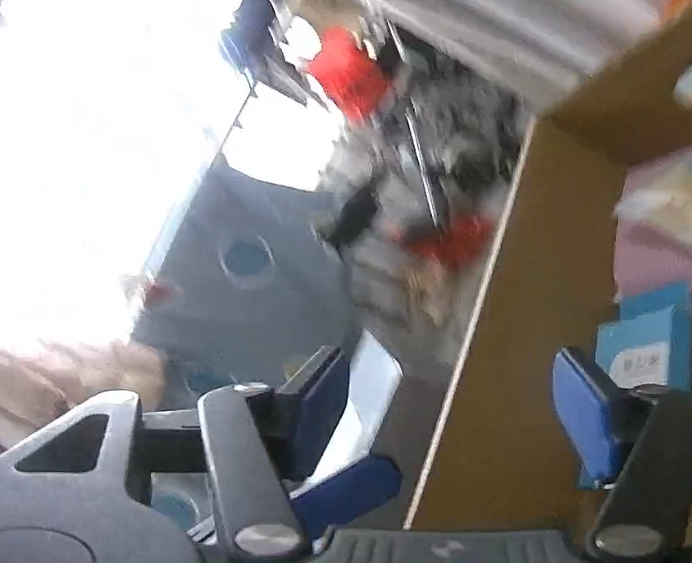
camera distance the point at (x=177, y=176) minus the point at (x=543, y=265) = 2.41 m
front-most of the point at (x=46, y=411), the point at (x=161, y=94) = the point at (x=46, y=411)
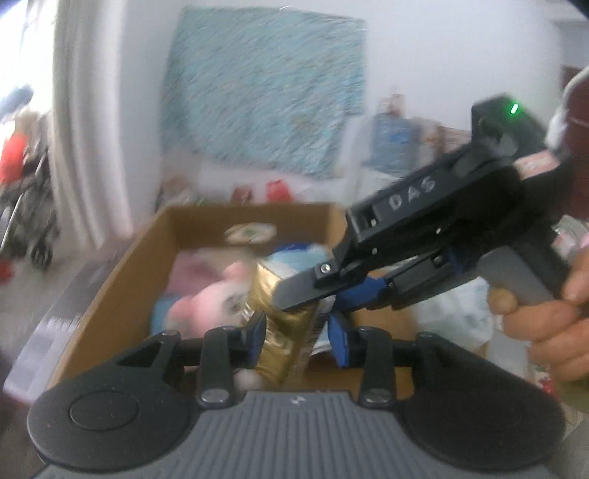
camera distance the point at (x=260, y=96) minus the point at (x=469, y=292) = 1.21 m
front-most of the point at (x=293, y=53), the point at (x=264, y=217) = the point at (x=264, y=217)
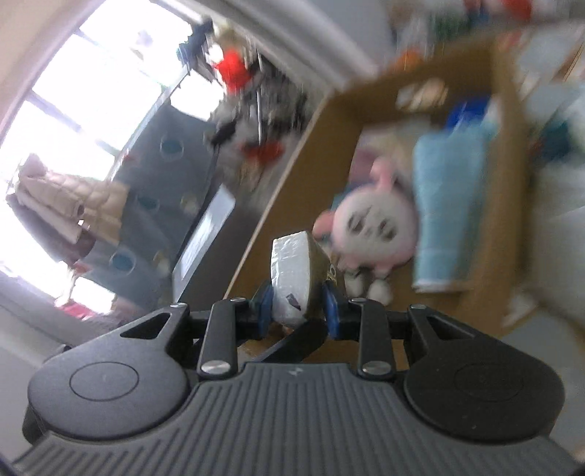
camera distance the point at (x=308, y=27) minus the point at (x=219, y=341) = 1.17 m
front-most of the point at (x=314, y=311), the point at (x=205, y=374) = the point at (x=205, y=374)
